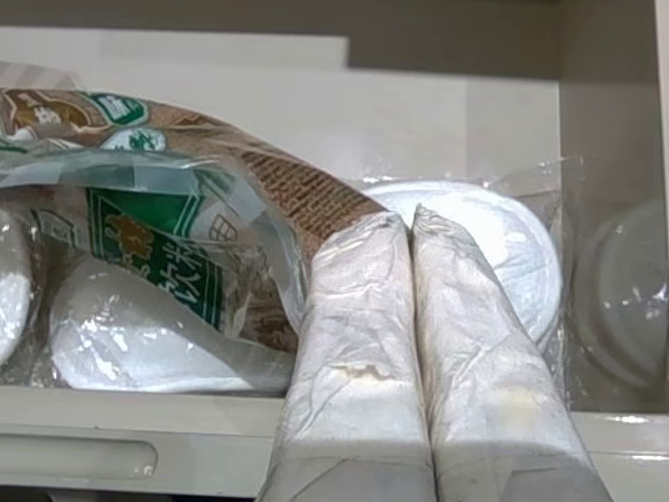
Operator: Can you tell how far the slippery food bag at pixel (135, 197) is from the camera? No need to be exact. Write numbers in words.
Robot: twenty-eight centimetres
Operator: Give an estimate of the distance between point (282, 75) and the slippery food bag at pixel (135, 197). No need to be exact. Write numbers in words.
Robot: twenty-two centimetres
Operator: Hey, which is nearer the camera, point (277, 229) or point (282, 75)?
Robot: point (277, 229)
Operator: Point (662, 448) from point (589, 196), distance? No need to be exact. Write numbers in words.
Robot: fifteen centimetres
